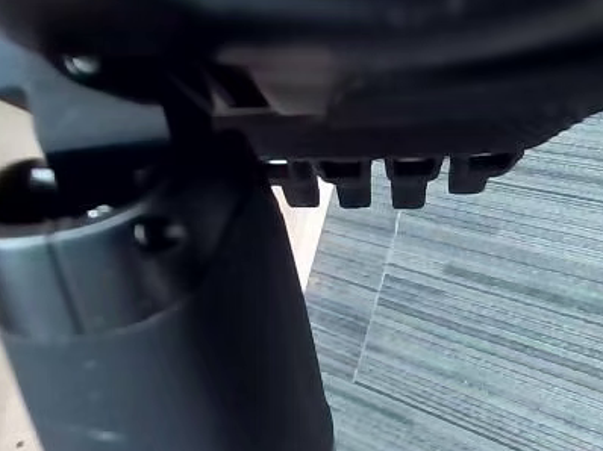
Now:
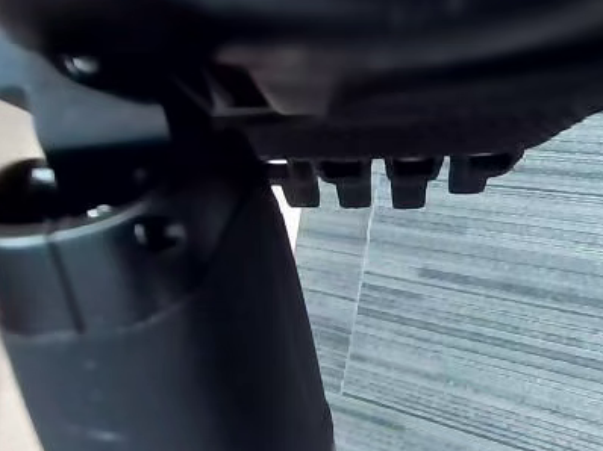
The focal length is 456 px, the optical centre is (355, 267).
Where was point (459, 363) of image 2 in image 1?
[476, 364]
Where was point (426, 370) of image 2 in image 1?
[442, 367]
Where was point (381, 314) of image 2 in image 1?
[401, 307]
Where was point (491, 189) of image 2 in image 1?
[523, 192]
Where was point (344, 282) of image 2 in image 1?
[367, 272]
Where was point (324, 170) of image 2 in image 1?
on the gripper
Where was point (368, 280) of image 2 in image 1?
[392, 272]
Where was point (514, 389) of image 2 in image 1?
[529, 395]
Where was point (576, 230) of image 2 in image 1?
out of view
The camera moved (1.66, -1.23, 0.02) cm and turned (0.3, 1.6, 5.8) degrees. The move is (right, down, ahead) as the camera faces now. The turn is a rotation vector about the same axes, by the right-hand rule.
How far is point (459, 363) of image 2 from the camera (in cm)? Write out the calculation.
Same point in image 1: (476, 364)
Lens distortion: small
With the camera's turn undone = (476, 364) rotated by (-0.3, -1.6, -5.8) degrees = (472, 354)
Disparity in x = 472 - 459 = 13 px
Pixels from centre = 472 - 355 = 117 px
Depth = (focal length * move right - pixels from centre * move ahead) / disparity = (456 * 1.66 - 117 * 0.02) / 13 = (756.96 - 2.34) / 13 = 754.62 / 13 = 58.0 cm
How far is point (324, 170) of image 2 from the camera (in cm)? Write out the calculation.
Same point in image 1: it moves with the camera, so can't triangulate
Depth by eye: about 10.1 cm
